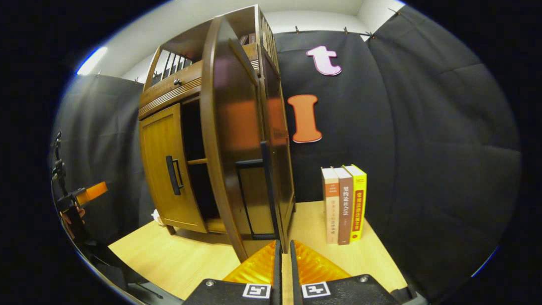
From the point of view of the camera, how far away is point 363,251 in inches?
13.06

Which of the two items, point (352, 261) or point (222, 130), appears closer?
point (222, 130)

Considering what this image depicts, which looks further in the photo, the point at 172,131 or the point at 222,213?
the point at 172,131

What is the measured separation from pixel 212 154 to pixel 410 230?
1244 mm

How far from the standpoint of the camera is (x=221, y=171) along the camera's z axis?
12.0cm

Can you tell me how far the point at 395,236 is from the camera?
2.266 feet

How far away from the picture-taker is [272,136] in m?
0.43

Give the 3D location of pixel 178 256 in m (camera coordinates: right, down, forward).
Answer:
(-0.369, 0.434, 0.408)

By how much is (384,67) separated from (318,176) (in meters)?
0.95

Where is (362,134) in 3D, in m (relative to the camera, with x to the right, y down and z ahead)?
(0.522, -0.127, 0.803)

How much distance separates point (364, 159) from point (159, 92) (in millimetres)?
1066

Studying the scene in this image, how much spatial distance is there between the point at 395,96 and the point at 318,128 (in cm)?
56.9

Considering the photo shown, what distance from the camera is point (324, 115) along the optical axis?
85.0cm

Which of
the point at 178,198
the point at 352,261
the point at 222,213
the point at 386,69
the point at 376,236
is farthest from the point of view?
the point at 386,69

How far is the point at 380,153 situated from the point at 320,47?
87.3 cm

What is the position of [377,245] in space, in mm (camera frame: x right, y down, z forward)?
(333, 326, 332)

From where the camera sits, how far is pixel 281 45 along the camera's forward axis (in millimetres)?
863

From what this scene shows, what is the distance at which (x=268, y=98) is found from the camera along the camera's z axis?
0.41m

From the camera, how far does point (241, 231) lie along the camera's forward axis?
0.13m

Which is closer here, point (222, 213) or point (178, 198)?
point (222, 213)

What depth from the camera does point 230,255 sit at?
44.3 cm

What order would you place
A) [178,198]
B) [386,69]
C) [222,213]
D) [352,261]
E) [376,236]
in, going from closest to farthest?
[222,213]
[352,261]
[376,236]
[178,198]
[386,69]

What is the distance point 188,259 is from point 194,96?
63.8 cm
